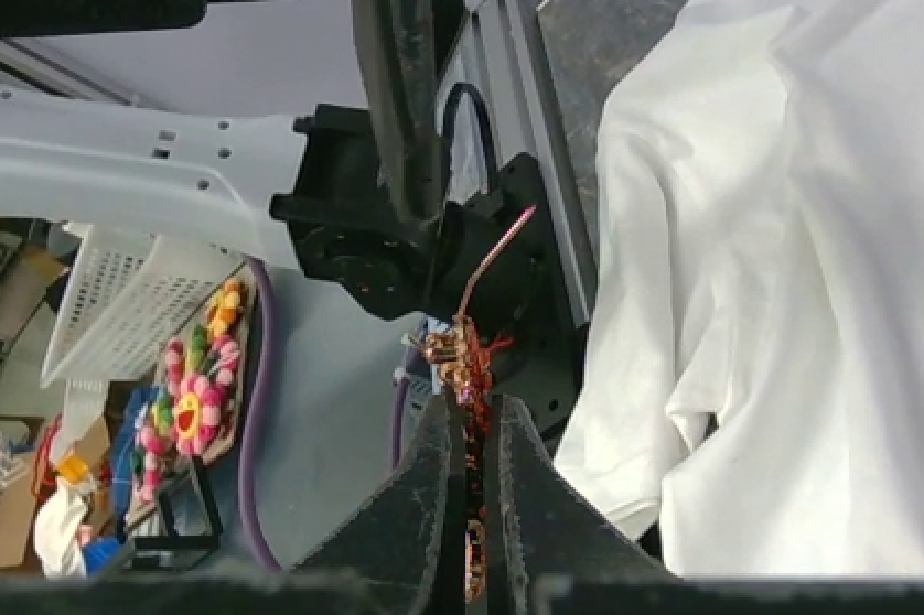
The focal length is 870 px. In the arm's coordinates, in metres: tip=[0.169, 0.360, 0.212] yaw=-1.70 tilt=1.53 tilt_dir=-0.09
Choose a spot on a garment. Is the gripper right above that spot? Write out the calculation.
Garment: pixel (898, 327)
Where the gripper would land: (483, 415)
Offset right in the image ≈ 0.015 m
Offset up in the image ≈ 0.102 m
Image right, in the arm's axes = (cos(yaw), sin(yaw)) = (cos(-1.70), sin(-1.70)) = (-0.129, -0.992)
Image up, in the arm's axes = (-sin(yaw), cos(yaw)) = (0.992, -0.129)
Move = offset right · image right + offset up · image up = 0.015 · (-0.129, -0.992) + 0.102 · (0.992, -0.129) = (0.099, -0.028) m
Target = tip + move = (0.169, 0.360) + (0.099, -0.028) = (0.268, 0.332) m
Length of the move = √(0.099² + (-0.028)²) = 0.103 m
Lined up (within 0.02 m)? 0.103 ≥ 0.02, so no
